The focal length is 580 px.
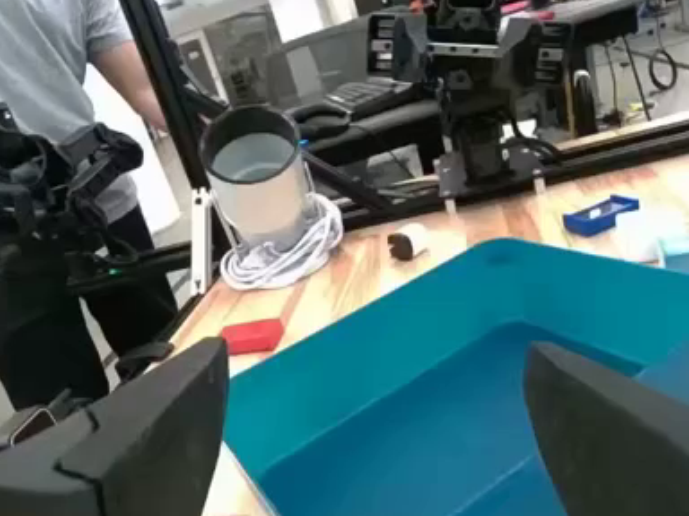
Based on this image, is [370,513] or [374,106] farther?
[374,106]

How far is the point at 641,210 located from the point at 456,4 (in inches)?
10.55

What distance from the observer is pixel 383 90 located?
1.194m

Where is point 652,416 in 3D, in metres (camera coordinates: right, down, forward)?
(0.039, 0.020, 0.075)

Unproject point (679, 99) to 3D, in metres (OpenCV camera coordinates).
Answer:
(1.915, -0.908, 3.401)

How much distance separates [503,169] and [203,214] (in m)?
0.388

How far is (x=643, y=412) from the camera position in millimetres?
77

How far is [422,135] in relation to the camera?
1.131 metres

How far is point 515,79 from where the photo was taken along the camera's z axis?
0.523 meters

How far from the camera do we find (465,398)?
15.26 inches

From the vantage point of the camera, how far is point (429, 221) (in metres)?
0.727

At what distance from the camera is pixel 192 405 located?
0.276ft

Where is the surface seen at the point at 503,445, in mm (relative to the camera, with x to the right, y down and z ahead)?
(91, 108, 338)

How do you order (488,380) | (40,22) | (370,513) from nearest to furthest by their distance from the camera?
(370,513) → (488,380) → (40,22)

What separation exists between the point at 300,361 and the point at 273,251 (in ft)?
1.042

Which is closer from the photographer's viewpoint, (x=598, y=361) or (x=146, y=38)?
(x=598, y=361)

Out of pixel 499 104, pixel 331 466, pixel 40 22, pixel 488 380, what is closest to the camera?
pixel 331 466

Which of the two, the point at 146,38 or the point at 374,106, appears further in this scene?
the point at 374,106

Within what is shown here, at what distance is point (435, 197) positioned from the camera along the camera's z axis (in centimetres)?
75.1

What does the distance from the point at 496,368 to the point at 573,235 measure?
0.223m

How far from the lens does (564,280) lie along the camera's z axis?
0.402 meters

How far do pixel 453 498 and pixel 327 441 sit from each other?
0.333 ft

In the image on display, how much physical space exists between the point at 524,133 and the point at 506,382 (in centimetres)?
46.4
